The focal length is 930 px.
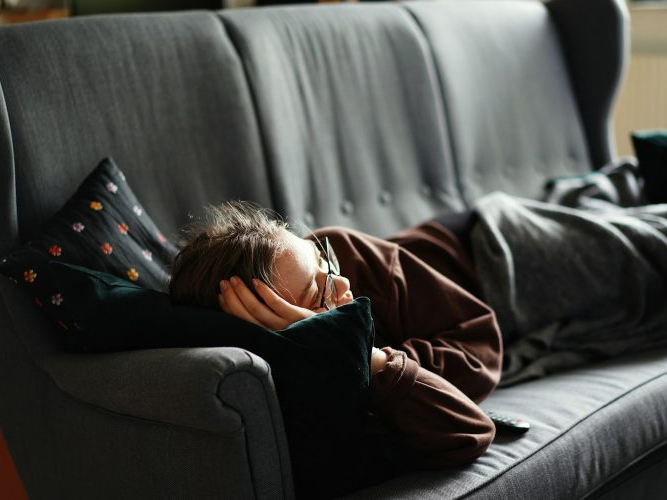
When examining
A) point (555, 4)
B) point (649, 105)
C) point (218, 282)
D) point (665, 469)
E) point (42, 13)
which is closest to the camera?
point (218, 282)

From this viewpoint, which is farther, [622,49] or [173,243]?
[622,49]

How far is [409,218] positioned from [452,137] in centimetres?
30

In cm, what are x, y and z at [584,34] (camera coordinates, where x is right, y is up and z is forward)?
(73, 63, 270)

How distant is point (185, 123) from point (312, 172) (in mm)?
339

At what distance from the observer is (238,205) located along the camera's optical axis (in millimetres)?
1837

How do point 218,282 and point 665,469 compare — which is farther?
point 665,469

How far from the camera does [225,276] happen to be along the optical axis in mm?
1277

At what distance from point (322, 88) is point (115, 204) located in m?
0.71

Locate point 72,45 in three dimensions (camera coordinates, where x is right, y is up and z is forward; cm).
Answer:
(-47, 37, 169)

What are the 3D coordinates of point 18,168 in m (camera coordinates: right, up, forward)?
(-0.52, 0.13, 1.55)

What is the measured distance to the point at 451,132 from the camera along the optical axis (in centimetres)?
238

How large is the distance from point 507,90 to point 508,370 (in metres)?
1.06

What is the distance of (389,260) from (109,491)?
0.61m

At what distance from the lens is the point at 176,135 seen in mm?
1805

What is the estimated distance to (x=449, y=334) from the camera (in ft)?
5.10

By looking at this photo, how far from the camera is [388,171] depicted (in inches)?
87.4

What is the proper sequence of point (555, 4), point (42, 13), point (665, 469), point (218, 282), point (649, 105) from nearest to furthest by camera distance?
point (218, 282), point (665, 469), point (42, 13), point (555, 4), point (649, 105)

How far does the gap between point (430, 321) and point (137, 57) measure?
751mm

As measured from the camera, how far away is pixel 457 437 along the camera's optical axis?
1305 mm

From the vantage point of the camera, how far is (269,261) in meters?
1.28

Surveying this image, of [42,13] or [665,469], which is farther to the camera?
[42,13]

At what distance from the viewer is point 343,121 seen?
2129 mm
